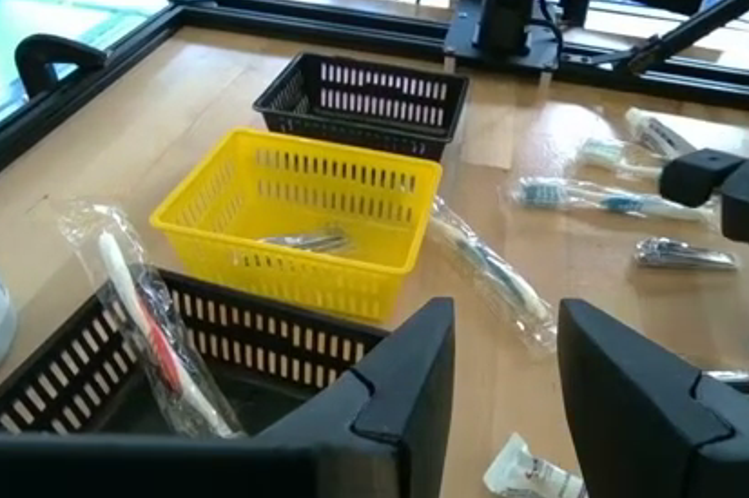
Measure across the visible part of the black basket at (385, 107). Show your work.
Real size ≈ 16.1 cm
Edge pixels: (270, 86), (458, 120)
Size in the image = √((458 - 270)² + (120 - 86)²) = 191 px
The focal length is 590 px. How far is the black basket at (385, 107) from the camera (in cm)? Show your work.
Depth = focal length · real size / size in the image = 590 · 16.1 / 191 = 49.7 cm
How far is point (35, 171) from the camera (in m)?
0.441
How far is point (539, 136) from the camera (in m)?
0.561
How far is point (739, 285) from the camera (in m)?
0.427
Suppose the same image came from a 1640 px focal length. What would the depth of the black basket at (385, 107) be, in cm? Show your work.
Depth = focal length · real size / size in the image = 1640 · 16.1 / 191 = 138.2 cm
